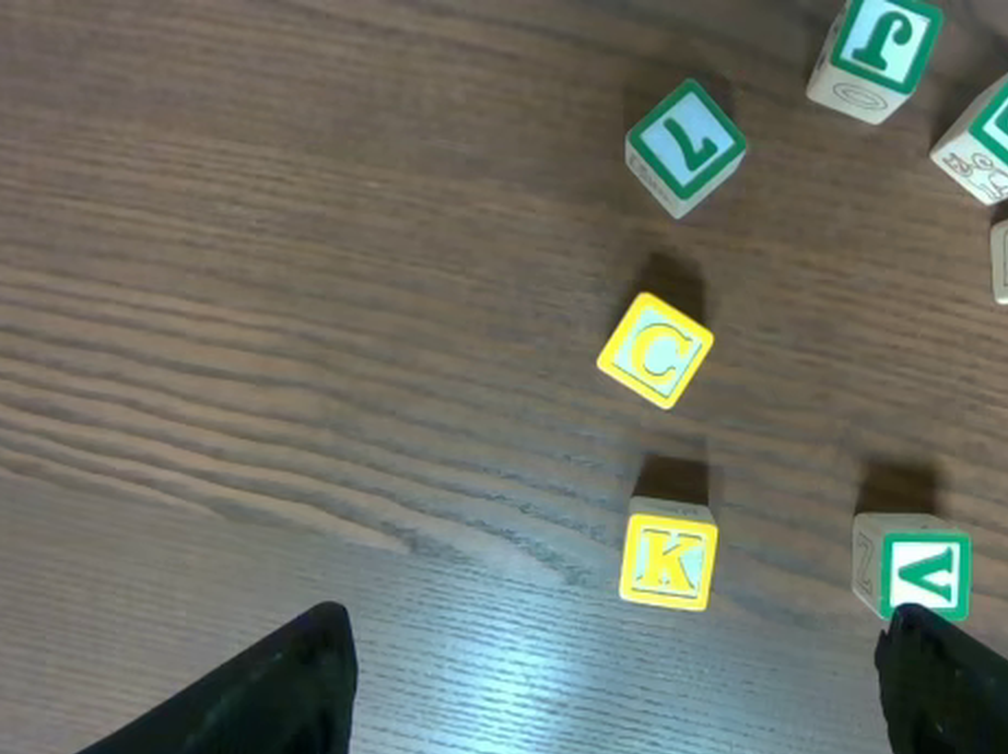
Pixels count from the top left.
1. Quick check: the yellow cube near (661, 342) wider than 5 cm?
nope
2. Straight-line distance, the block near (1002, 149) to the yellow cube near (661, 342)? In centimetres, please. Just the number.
12.8
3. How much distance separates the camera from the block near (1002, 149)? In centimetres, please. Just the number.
23.1
